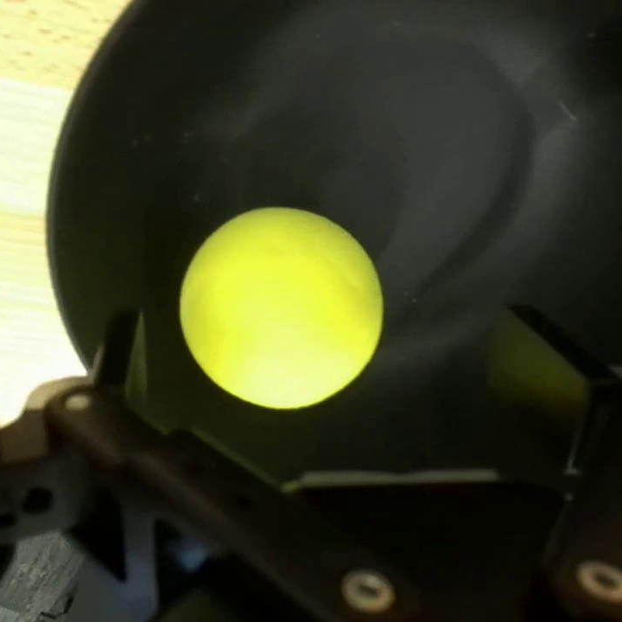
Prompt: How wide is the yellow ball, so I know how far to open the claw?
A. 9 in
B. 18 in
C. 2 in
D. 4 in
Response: C. 2 in

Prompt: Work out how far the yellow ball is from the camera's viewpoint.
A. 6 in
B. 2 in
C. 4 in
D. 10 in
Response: A. 6 in

